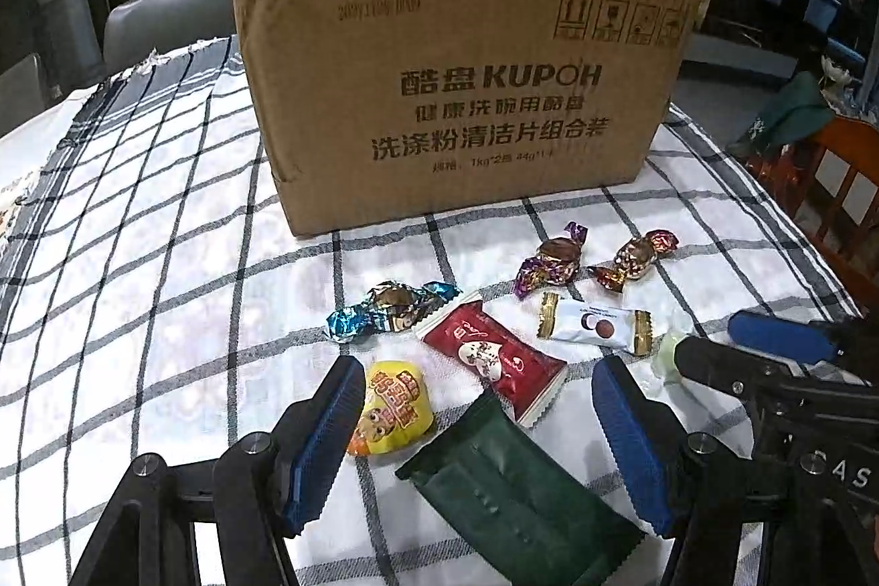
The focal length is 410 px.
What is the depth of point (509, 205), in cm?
25.5
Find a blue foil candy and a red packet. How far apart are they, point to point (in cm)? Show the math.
Blue foil candy: at (391, 307), depth ~ 18.2 cm
Red packet: at (462, 331), depth ~ 17.5 cm
Gap in the image plane ~ 3.4 cm
Depth gap = 18.2 - 17.5 = 0.7 cm
Straight-line distance = sqrt(gap in the image plane**2 + depth gap**2) = sqrt(3.4**2 + 0.7**2) = 3.5 cm
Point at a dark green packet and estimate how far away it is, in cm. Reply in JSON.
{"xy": [529, 519], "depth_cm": 13.1}
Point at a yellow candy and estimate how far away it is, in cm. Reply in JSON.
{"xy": [395, 416], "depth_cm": 15.0}
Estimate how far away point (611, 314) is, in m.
0.195
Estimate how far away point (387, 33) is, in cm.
14.8
